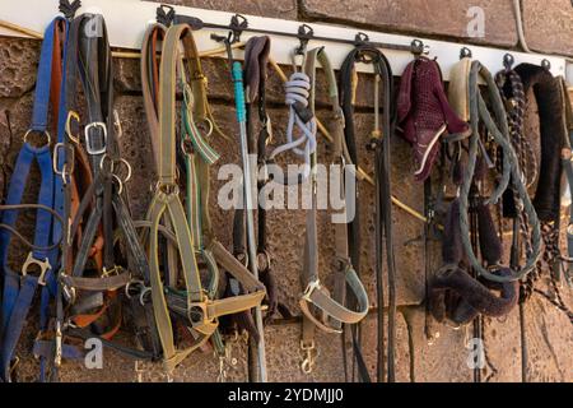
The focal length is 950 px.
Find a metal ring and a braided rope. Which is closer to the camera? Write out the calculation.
Metal ring: at (65, 165), depth ≈ 171.5 cm
Braided rope: at (506, 176), depth ≈ 203.8 cm
Comparison: 171.5 < 203.8
Closer to the camera: metal ring
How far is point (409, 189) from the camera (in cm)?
211.7
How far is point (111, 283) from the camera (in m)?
1.71
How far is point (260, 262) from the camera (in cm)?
189.8
